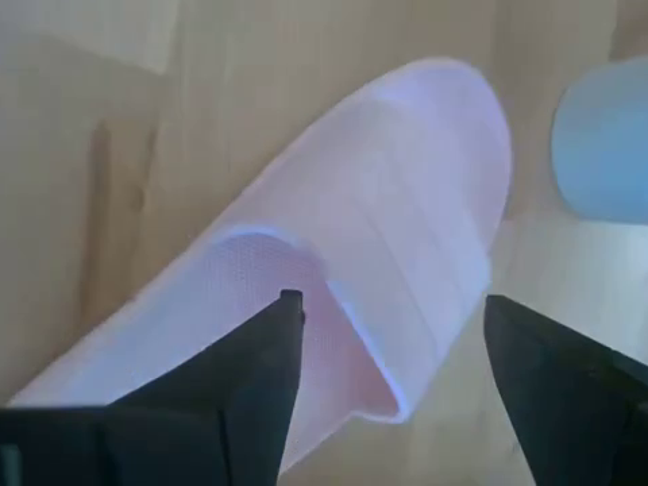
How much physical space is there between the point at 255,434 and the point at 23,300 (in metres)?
0.127

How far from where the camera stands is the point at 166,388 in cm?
6.4

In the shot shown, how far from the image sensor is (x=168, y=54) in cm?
16.7

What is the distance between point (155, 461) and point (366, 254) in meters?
0.104

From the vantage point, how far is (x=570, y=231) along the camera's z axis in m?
0.259

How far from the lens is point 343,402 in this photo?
0.524ft

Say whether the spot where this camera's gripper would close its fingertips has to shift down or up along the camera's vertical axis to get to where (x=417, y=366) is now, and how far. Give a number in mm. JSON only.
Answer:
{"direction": "down", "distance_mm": 23}

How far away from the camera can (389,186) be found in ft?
0.491

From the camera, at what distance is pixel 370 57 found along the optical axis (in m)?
0.198

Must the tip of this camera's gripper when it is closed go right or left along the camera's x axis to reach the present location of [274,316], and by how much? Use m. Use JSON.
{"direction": "left", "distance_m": 0.030}

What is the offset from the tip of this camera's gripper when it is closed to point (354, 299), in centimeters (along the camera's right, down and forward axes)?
(-1.1, -0.1, 2.2)

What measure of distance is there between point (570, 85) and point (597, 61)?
0.097 ft

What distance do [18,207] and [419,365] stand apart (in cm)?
14.4

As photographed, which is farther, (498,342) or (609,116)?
(609,116)

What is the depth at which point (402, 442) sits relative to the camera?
0.223m

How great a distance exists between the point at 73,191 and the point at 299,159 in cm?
7.9

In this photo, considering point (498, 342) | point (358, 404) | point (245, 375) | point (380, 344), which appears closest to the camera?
point (245, 375)

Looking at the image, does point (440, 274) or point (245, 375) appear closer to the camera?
point (245, 375)

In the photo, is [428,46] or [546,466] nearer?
[546,466]

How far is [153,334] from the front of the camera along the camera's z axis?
15.7 centimetres

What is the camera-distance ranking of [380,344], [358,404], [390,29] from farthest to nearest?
[390,29]
[358,404]
[380,344]

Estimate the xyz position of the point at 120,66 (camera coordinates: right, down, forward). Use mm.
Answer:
(-72, -63, 162)

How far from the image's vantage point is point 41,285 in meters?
0.159

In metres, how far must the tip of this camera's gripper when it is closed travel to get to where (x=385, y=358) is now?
0.032

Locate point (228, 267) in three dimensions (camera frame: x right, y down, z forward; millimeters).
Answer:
(-33, 9, 157)

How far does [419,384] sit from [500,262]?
0.392 ft

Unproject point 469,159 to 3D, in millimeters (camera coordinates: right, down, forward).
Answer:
(61, -35, 179)
